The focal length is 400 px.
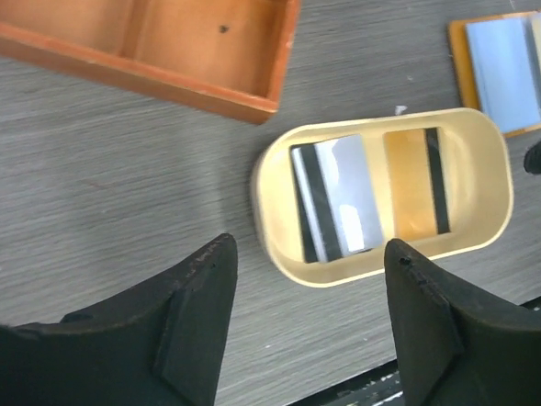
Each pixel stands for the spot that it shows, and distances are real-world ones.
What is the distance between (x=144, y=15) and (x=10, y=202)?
0.139 m

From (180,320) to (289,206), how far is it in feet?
0.644

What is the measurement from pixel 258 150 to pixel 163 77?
83 millimetres

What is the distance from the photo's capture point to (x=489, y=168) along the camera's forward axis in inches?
11.47

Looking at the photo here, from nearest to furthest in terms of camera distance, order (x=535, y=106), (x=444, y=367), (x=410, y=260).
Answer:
(x=444, y=367)
(x=410, y=260)
(x=535, y=106)

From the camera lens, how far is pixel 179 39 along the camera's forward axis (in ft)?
0.869

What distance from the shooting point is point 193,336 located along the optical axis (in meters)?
0.097

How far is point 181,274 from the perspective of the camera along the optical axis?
4.30 inches

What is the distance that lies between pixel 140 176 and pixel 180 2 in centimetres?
11.7

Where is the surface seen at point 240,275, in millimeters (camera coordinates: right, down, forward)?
(-20, 50, 280)

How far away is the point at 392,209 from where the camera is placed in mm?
296

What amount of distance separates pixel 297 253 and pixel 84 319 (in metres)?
0.211

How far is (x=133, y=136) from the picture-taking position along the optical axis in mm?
264

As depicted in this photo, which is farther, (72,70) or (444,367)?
(72,70)

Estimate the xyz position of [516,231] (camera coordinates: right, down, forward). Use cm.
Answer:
(21.8, 2.6, 32.8)

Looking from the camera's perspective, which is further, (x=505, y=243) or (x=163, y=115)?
(x=505, y=243)

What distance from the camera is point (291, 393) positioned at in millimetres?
289

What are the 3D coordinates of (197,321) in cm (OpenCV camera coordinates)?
(-1.8, 2.9, 10.2)

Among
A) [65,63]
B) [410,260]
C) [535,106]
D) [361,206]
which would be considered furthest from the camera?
[535,106]

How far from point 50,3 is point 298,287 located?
239 mm

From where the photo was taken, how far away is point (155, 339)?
7.6cm

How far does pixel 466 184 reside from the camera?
31.0 cm

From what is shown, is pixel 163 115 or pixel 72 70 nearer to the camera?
pixel 72 70
